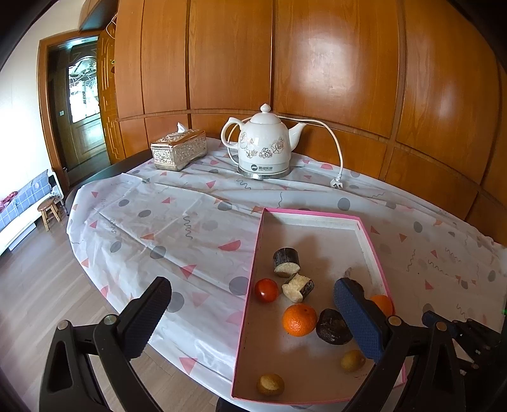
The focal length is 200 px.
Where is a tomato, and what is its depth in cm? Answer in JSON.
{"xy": [266, 288], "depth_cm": 22.1}
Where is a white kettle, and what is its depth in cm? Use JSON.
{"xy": [265, 145], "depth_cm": 45.3}
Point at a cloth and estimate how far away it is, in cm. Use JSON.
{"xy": [187, 226], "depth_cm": 34.9}
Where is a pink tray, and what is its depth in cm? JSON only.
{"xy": [331, 243], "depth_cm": 31.1}
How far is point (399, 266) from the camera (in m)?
0.27
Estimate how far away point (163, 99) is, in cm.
71.5
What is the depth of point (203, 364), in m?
0.18
